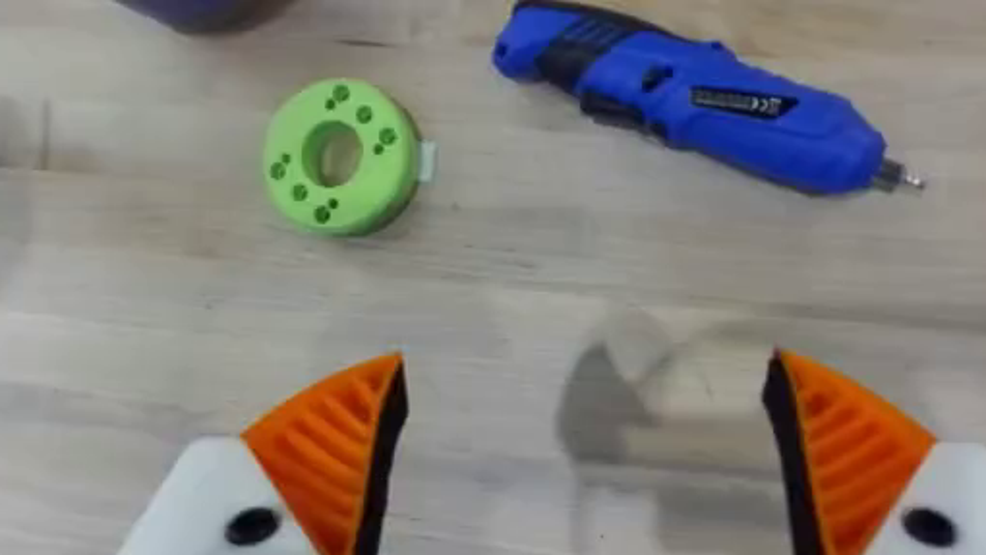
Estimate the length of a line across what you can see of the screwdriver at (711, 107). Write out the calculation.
Real size: about 5.1 cm
Edges: (697, 149), (732, 51)
Apparent size = sqrt((732 - 697)^2 + (149 - 51)^2) = 104 px
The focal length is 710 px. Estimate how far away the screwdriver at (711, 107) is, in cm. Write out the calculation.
Depth = focal length * real size / apparent size = 710 * 5.1 / 104 = 34.8 cm
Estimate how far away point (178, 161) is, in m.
0.439
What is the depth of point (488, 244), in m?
0.404
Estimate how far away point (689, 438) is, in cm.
38.2
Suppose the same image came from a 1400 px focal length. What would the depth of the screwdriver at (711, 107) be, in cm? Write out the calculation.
Depth = focal length * real size / apparent size = 1400 * 5.1 / 104 = 68.7 cm
